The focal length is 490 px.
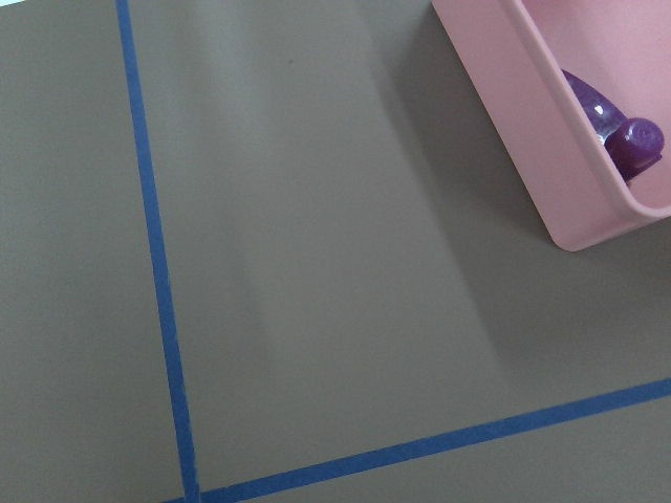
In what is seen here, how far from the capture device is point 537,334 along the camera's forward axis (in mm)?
307

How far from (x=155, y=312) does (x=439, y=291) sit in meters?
0.19

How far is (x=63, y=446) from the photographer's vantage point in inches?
12.05

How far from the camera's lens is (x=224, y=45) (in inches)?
14.72

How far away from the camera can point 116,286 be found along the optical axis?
0.33 m

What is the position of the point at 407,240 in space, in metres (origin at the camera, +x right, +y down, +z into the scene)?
(0.048, -0.009, 0.327)

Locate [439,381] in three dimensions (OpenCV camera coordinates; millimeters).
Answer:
(64, 79, 303)

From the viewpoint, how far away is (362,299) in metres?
0.32

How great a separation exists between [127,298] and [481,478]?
9.92 inches

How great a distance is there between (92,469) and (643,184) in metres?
0.40

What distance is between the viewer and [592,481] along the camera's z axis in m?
0.28

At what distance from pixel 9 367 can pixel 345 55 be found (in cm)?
31.9

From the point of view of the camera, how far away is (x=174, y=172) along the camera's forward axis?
13.76 inches

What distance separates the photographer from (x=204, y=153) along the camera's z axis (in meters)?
0.35

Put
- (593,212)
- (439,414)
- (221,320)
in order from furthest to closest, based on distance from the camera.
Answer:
(221,320), (439,414), (593,212)

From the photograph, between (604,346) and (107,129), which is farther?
(107,129)

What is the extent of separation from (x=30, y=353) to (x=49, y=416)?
0.04 meters

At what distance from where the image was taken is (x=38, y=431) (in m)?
0.31

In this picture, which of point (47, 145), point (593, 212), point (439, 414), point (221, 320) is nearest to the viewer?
point (593, 212)

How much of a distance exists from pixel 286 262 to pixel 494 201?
0.480 feet

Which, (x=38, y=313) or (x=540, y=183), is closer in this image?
(x=540, y=183)

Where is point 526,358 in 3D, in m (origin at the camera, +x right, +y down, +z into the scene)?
(0.119, 0.065, 0.304)

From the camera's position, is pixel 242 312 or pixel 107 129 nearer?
pixel 242 312
